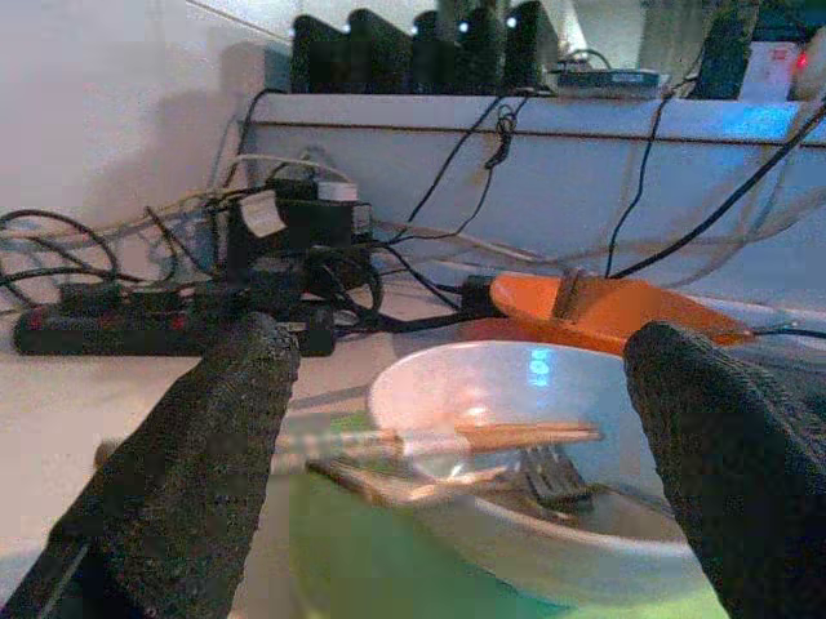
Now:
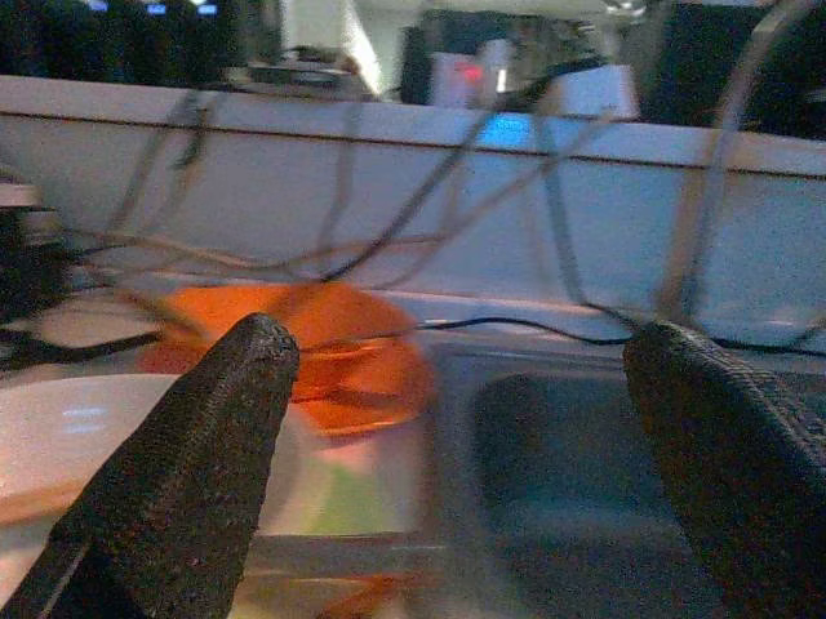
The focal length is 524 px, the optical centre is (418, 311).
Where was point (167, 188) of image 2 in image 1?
[462, 187]
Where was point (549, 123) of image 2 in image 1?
out of view
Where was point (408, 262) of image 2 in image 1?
[697, 264]
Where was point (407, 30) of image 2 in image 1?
[714, 22]
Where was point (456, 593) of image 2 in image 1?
out of view
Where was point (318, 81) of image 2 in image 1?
[629, 82]
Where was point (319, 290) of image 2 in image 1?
[615, 285]
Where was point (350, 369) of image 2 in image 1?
hidden
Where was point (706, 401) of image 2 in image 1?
on the gripper
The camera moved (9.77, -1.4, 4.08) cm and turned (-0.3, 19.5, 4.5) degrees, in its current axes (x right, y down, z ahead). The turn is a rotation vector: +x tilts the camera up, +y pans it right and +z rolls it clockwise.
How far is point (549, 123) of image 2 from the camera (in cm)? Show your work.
In image 1: out of view, so can't triangulate
Depth by eye ≈ 49.2 cm
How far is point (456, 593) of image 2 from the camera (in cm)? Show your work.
In image 1: out of view, so can't triangulate
Depth by eye ≈ 22.2 cm
